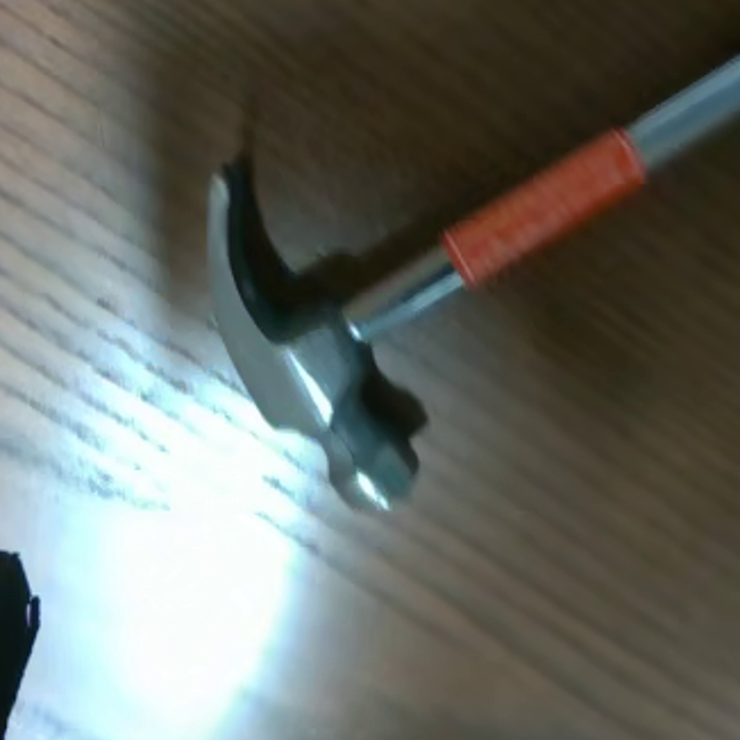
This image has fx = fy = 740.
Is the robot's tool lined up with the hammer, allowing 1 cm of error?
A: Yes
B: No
B
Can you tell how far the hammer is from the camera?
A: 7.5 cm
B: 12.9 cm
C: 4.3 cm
B
